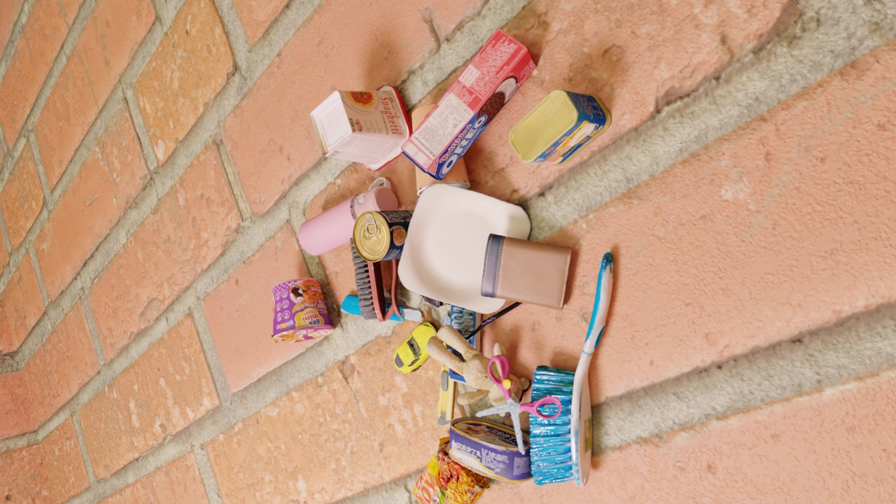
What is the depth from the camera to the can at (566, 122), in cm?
80.0
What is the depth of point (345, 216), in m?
1.047
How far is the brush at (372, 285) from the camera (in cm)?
104.2
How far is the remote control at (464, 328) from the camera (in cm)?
96.5
